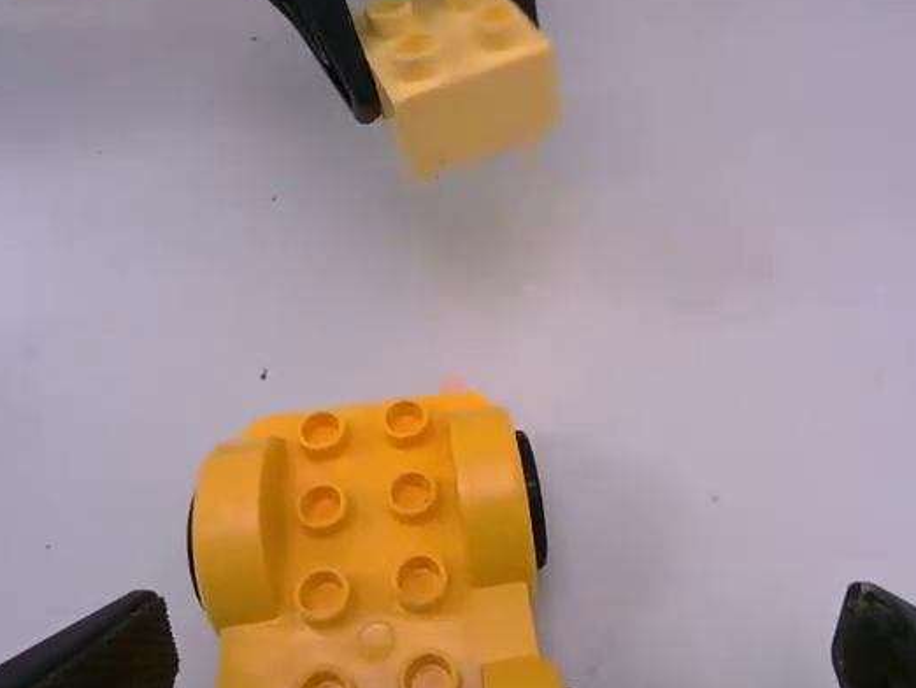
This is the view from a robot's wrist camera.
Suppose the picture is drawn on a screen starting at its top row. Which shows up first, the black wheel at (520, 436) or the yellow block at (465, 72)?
the yellow block

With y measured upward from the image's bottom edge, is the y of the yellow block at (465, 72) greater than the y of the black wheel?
yes

